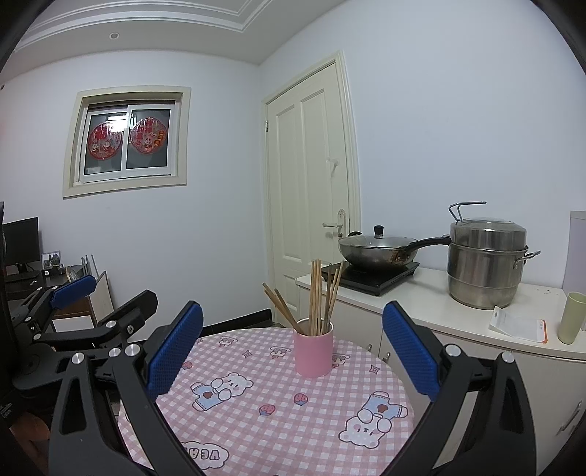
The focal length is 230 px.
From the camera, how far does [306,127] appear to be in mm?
1431

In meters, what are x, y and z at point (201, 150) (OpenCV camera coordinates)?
(-0.718, -0.700, 1.600)

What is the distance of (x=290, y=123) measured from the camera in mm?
1559

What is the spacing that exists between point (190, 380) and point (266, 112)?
2.001 m

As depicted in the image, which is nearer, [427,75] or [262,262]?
[427,75]

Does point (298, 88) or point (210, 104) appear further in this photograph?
point (210, 104)

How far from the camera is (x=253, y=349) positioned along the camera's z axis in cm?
52.3

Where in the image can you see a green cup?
(571, 318)

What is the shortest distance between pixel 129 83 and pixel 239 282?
6.518 feet

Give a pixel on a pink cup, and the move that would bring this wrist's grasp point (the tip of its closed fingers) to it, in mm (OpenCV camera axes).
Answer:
[314,350], offset (42, 178, 268)

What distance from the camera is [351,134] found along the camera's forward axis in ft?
3.741

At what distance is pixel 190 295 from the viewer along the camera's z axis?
164.1cm

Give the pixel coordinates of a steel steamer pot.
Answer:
[487,263]

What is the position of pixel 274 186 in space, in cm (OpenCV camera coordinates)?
(-14.5, -42.1, 181.6)

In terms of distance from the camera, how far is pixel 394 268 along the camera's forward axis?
73.8cm

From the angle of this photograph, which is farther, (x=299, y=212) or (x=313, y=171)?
(x=299, y=212)

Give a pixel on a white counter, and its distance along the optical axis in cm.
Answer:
[432,304], 54.2 cm

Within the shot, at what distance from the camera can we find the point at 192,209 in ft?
5.284

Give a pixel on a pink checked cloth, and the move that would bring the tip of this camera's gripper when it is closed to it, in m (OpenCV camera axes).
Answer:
[278, 403], offset (-0.025, 0.267, 0.207)

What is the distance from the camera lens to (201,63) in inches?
57.25

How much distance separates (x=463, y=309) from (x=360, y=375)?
351mm

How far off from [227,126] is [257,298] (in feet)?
5.056

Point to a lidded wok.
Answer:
(377,245)
